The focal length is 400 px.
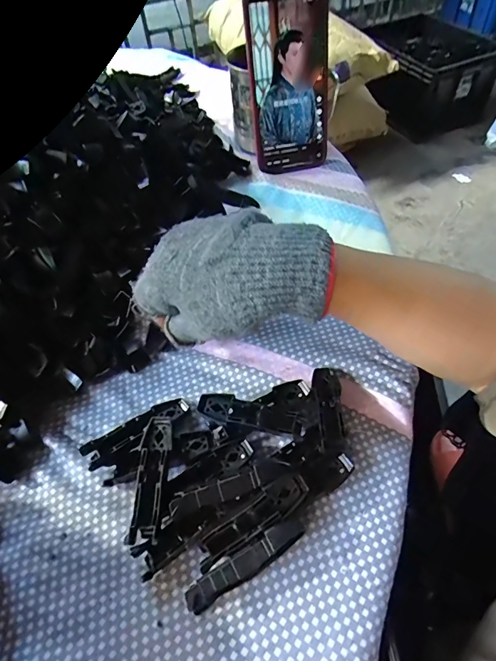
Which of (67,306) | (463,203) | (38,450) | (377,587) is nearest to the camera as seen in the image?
(377,587)

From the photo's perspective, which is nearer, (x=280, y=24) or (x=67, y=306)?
(x=67, y=306)

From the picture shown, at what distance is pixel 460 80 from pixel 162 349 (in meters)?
2.259

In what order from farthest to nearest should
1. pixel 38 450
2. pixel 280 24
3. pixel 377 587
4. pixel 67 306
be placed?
1. pixel 280 24
2. pixel 67 306
3. pixel 38 450
4. pixel 377 587

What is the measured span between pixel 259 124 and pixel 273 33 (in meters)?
0.076

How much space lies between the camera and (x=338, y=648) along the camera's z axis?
19.5 centimetres

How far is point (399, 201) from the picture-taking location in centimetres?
175.8

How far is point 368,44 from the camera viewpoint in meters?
1.516

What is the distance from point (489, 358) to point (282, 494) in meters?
0.168

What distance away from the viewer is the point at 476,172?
1.750 meters

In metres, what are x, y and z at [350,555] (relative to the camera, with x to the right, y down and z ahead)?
(0.055, 0.121, 0.218)

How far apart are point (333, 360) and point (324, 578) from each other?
0.133 meters

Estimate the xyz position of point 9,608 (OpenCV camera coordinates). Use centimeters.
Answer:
(-12.5, 14.5, 21.4)

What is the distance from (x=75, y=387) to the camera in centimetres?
28.3

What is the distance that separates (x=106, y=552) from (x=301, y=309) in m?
0.173

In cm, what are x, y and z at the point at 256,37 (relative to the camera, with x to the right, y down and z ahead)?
(0.8, -26.8, 36.3)

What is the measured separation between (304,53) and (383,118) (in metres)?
1.634

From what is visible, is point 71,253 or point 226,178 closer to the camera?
point 71,253

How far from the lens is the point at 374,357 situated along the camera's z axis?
28.7 cm

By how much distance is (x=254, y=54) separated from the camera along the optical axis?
371 millimetres

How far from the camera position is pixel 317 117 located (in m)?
0.411

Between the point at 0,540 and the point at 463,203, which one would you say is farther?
the point at 463,203

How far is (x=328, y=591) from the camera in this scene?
209 millimetres
